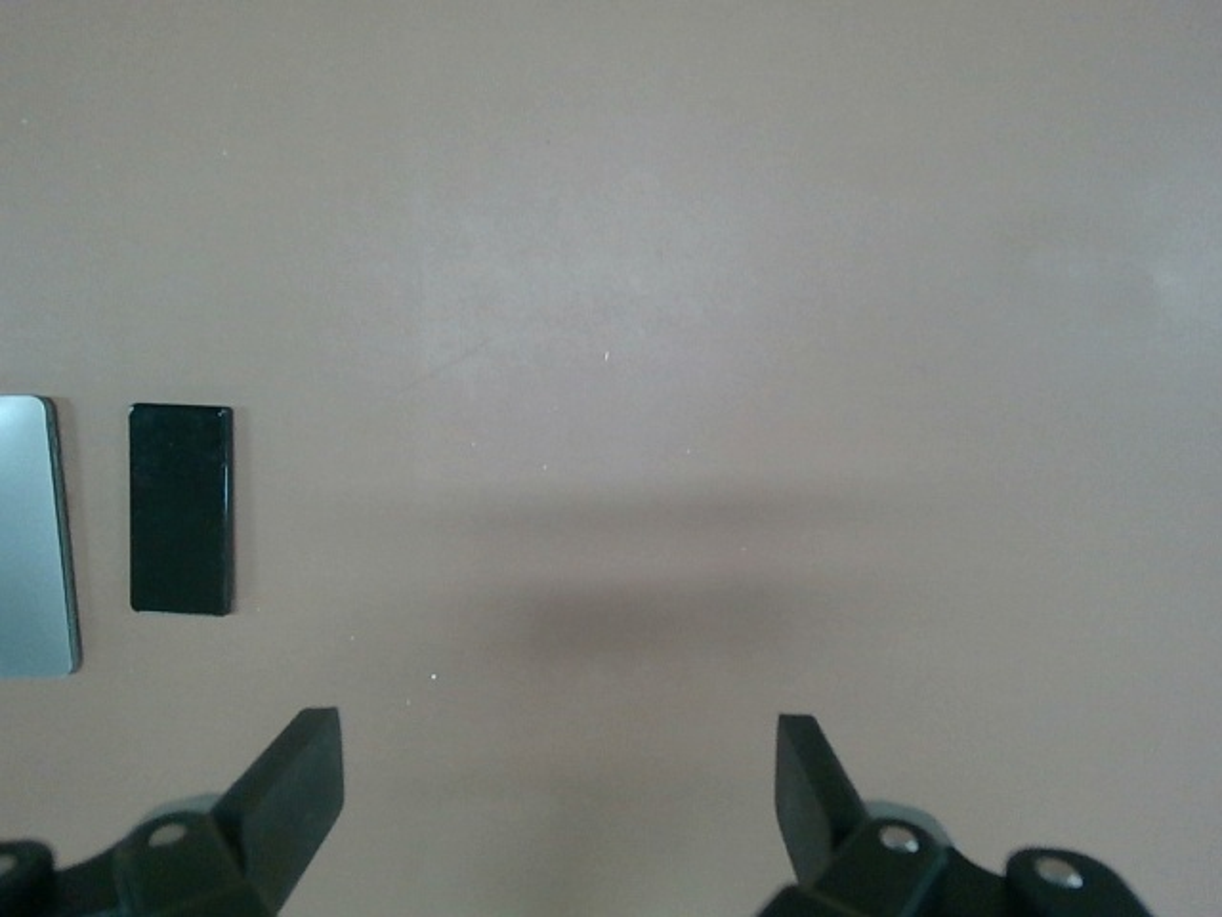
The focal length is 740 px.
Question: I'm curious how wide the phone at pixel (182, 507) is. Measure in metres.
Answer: 0.075 m

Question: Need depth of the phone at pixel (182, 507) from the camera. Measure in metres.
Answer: 0.541 m

